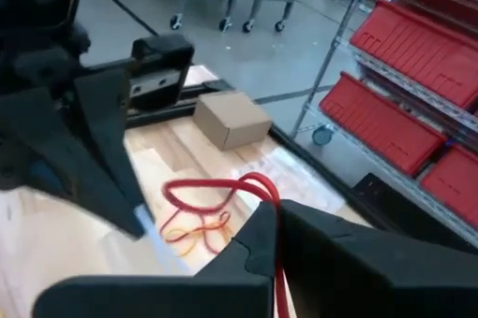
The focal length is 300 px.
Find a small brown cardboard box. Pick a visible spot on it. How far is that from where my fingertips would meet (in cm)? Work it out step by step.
Where the fingertips would meet: pixel (275, 211), depth ≈ 10.9 cm
Small brown cardboard box: pixel (231, 120), depth ≈ 54.0 cm
Ahead = object depth - fingertip depth = 54.0 - 10.9 = 43.1 cm
Right of the fingertips ≈ -3.7 cm
Down from the fingertips ≈ -8.8 cm
Distance = sqrt(ahead^2 + right^2 + down^2) = sqrt(43.1^2 + (-3.7)^2 + (-8.8)^2) = 44.1 cm
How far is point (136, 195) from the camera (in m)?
0.142
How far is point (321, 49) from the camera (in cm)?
359.3
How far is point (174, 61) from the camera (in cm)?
20.6
